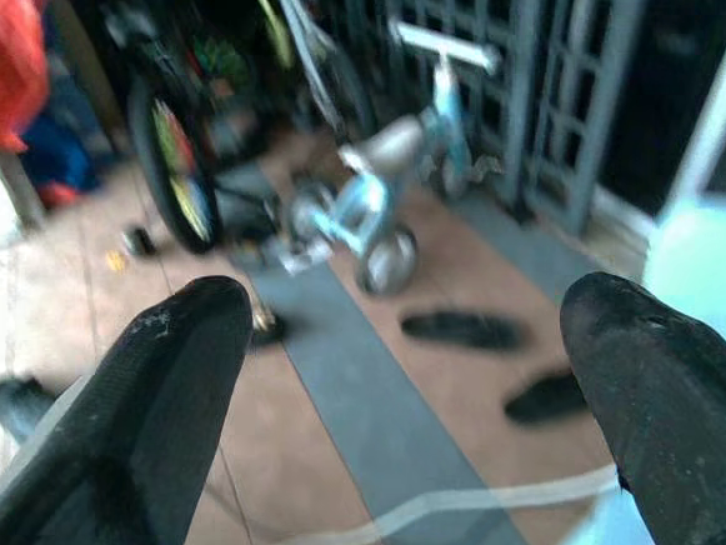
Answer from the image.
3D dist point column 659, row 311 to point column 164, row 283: 127.8 centimeters
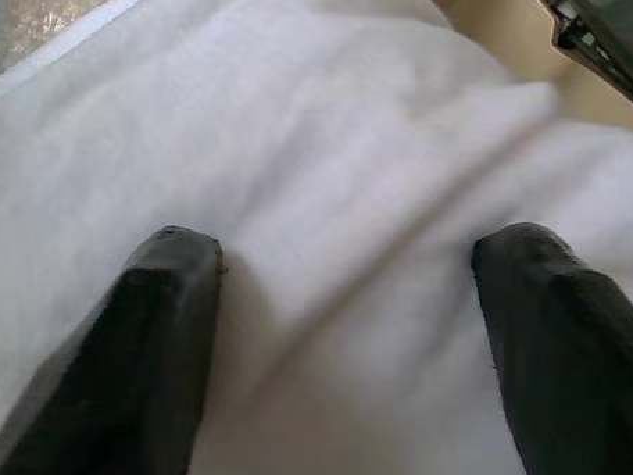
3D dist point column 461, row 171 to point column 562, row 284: 3.6 centimeters
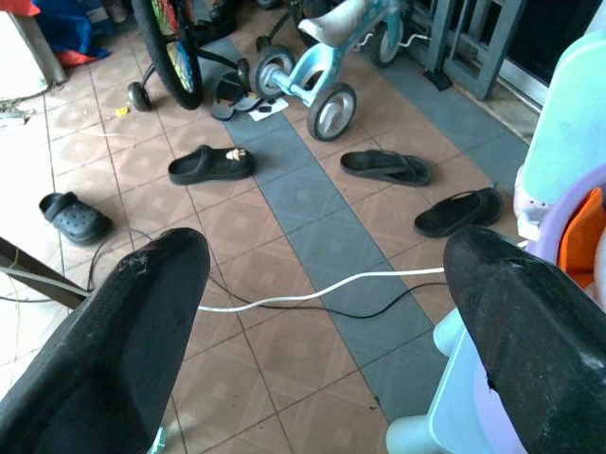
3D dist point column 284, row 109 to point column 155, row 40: 41.2 centimeters
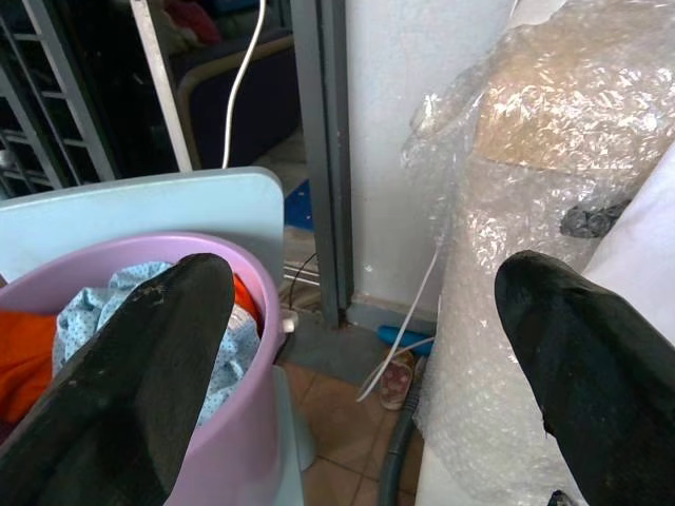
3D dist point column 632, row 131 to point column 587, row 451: 18.6 centimeters
